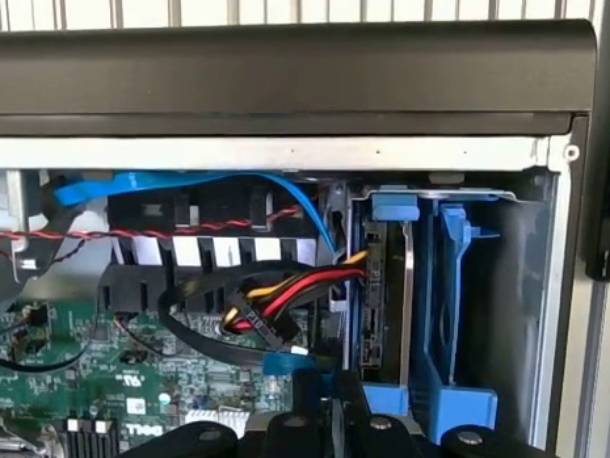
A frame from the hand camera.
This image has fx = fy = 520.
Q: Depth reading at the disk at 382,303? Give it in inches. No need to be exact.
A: Estimated at 8 inches.
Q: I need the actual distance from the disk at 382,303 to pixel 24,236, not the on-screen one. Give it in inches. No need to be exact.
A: It comes to 5 inches.
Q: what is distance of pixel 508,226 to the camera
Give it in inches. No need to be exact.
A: I'd say 9 inches.
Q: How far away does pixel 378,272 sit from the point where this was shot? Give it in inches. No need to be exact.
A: Somewhere near 7 inches.
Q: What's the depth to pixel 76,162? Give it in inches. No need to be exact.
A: Maybe 7 inches.
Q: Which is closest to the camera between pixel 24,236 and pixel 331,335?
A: It looks like pixel 24,236 is nearer.
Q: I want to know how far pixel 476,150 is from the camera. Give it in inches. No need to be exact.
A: Approximately 7 inches.
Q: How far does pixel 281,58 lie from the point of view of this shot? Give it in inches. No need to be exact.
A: 7 inches, roughly.
